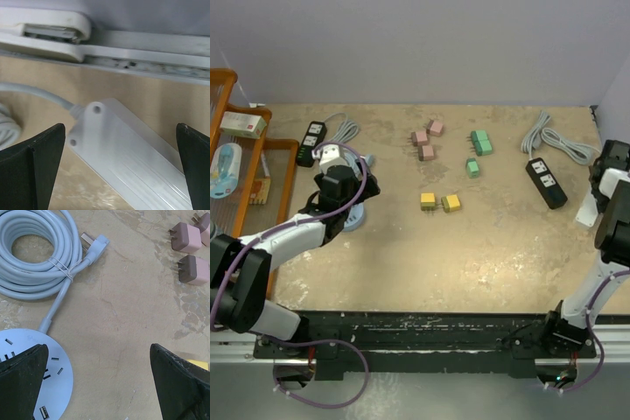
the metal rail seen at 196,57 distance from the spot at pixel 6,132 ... 7.8 inches
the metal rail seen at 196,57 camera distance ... 5.9 inches
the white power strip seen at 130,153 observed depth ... 5.6 inches
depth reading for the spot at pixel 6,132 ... 8.1 inches
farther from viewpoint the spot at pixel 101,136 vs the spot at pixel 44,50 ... the spot at pixel 44,50
